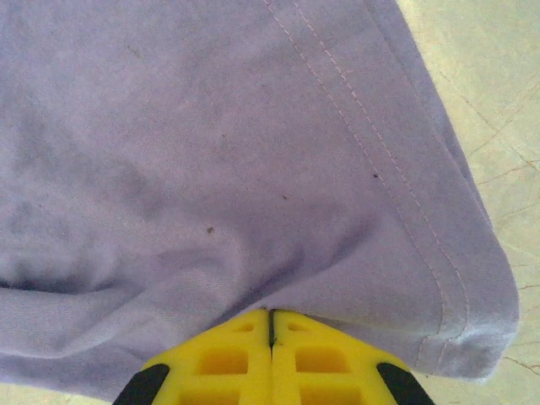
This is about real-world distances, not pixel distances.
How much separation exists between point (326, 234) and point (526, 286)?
7.1 cm

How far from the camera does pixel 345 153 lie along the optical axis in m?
0.106

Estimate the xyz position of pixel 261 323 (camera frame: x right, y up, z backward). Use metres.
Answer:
(-0.001, -0.029, -0.081)

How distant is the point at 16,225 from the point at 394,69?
0.152 m

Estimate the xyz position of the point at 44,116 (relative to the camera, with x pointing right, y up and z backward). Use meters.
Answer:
(-0.082, 0.032, -0.121)

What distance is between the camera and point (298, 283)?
0.109 meters

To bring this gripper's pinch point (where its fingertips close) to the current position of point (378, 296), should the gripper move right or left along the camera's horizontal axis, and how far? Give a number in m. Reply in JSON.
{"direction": "right", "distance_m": 0.035}

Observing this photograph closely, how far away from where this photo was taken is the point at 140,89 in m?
0.111

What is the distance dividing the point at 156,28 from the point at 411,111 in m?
0.085

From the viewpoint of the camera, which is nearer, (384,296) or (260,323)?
(260,323)

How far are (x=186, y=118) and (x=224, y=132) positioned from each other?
0.044 feet

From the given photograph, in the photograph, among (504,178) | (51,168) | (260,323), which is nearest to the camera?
(260,323)

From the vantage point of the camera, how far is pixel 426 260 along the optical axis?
10.7 centimetres

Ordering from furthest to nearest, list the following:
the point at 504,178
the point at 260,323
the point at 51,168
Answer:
the point at 51,168 > the point at 504,178 > the point at 260,323

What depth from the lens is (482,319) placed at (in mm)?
109

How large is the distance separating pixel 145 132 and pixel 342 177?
69 millimetres

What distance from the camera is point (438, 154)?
0.335ft

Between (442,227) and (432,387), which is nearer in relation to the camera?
(442,227)

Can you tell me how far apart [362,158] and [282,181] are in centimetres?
2.7

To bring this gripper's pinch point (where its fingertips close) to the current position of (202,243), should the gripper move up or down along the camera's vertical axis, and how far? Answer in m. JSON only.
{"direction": "up", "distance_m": 0.021}

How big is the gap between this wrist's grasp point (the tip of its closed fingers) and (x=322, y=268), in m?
0.028

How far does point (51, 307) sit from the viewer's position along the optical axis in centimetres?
13.5

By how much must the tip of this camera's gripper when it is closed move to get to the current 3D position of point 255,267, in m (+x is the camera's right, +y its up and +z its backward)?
(-0.005, 0.013, -0.022)

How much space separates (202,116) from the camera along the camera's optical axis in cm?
11.0

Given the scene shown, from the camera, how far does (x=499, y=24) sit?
9.3cm

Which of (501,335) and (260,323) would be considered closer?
(260,323)

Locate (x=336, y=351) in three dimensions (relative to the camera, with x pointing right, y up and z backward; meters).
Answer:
(0.015, -0.031, -0.070)
